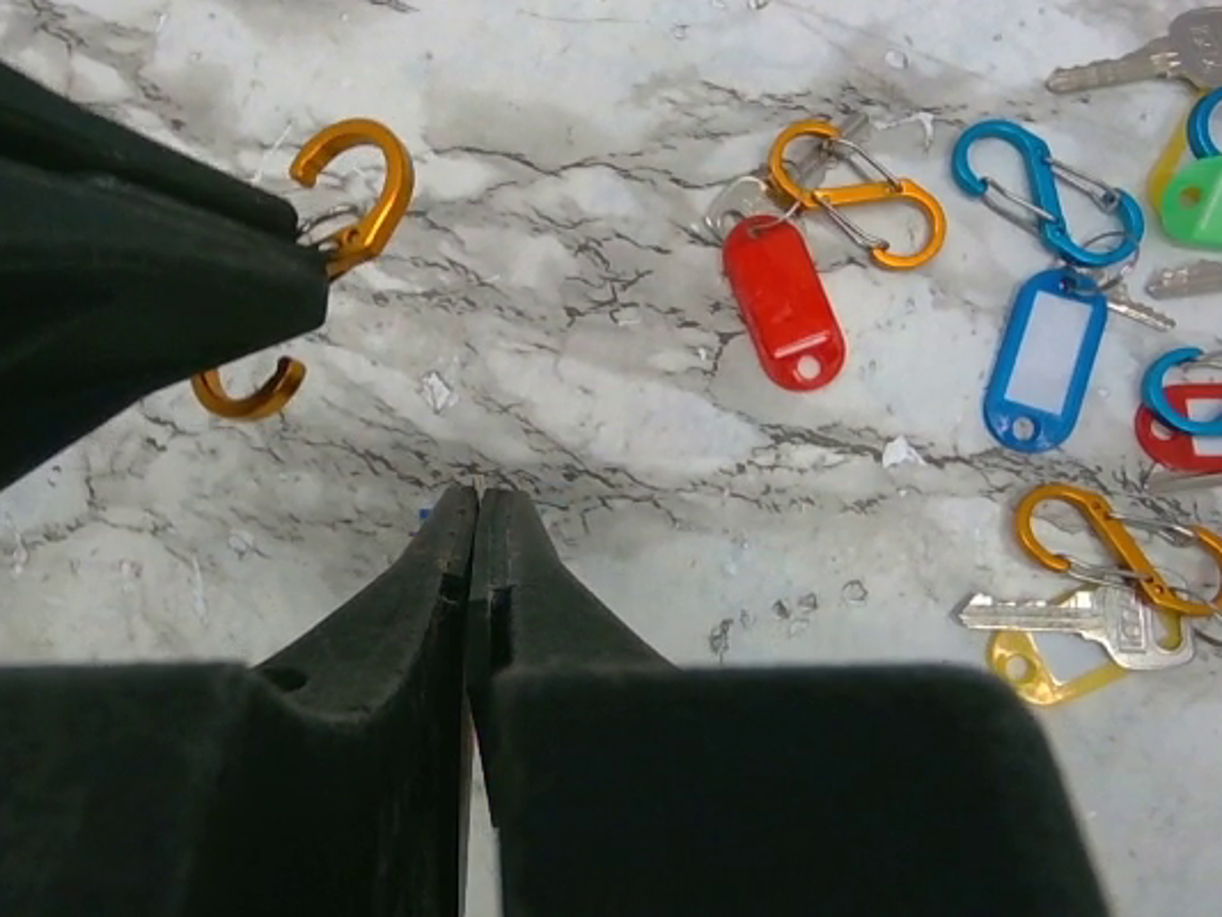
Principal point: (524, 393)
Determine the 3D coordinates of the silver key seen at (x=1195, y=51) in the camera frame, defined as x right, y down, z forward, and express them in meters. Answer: (0.177, -0.090, 0.235)
